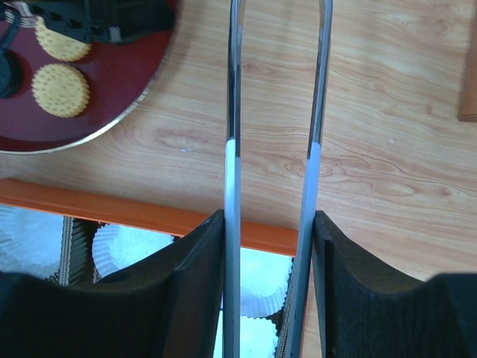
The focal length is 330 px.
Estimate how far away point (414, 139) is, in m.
0.32
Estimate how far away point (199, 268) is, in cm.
8.9
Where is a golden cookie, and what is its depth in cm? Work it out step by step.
Position in the image: (60, 85)
Opposite edges: (32, 90), (89, 90)
Size in the image = 89 - 32 = 57 px
Real size: about 5.1 cm
Depth = focal length * real size / size in the image = 330 * 5.1 / 57 = 29.5 cm
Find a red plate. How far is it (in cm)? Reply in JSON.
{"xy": [10, 126], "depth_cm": 30.9}
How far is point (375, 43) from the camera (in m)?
0.30
